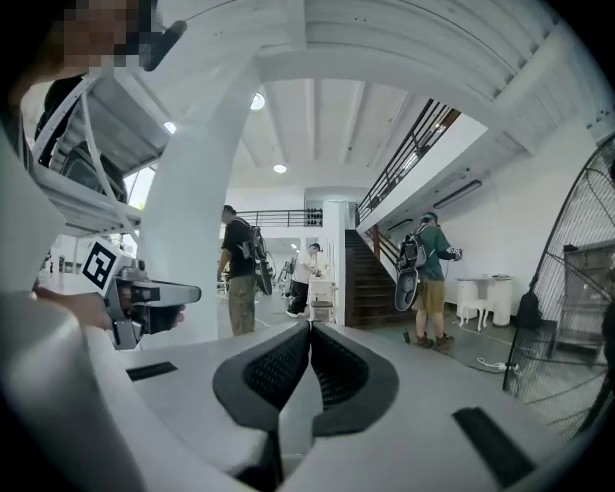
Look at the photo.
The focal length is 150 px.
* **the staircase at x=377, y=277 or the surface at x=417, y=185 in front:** the surface at x=417, y=185
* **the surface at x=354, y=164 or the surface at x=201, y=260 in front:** the surface at x=201, y=260
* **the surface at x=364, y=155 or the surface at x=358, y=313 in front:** the surface at x=358, y=313
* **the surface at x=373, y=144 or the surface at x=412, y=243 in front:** the surface at x=412, y=243
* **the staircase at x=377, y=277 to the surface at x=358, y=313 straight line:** 1.23 m
